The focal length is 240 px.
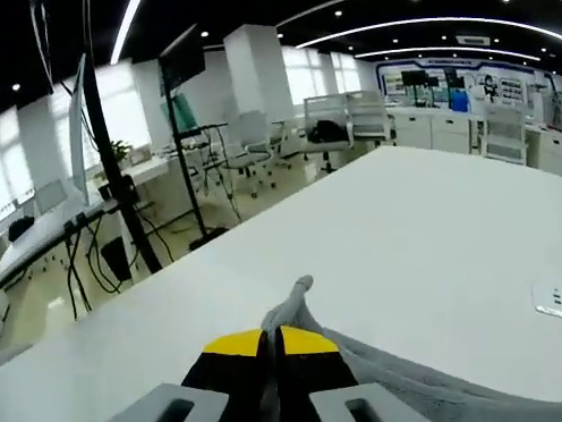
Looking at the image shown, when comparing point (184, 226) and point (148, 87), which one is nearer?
point (184, 226)

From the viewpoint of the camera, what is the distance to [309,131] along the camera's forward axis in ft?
8.227

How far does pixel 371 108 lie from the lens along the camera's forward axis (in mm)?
2292

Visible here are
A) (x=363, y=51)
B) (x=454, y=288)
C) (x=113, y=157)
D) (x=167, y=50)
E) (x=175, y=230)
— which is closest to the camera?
(x=454, y=288)

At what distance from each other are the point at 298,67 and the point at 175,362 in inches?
237.20

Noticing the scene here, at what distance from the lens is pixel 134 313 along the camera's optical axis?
0.240 m

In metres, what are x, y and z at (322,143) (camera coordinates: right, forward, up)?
(0.406, 2.258, 0.656)

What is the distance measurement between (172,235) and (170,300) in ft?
7.584

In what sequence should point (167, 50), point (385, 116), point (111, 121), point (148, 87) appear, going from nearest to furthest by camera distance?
point (167, 50) < point (385, 116) < point (111, 121) < point (148, 87)

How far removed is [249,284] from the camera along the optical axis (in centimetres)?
26.9

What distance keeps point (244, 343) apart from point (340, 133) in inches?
93.35

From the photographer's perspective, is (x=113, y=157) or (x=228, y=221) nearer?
(x=113, y=157)

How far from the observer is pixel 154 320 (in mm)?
228

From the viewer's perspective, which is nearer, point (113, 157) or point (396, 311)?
point (396, 311)

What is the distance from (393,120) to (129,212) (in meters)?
2.519

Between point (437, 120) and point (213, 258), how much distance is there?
2.430 meters

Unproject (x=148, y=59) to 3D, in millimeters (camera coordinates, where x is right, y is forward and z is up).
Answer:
(-2491, 3479, 3009)

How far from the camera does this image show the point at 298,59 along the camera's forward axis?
498.0 cm

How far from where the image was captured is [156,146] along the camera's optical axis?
12.853ft

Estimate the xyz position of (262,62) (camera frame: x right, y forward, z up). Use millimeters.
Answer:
(-283, 3657, 2613)

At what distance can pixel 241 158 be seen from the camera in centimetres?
278.6

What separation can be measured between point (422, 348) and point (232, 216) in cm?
235.9

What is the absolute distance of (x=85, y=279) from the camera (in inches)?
72.38
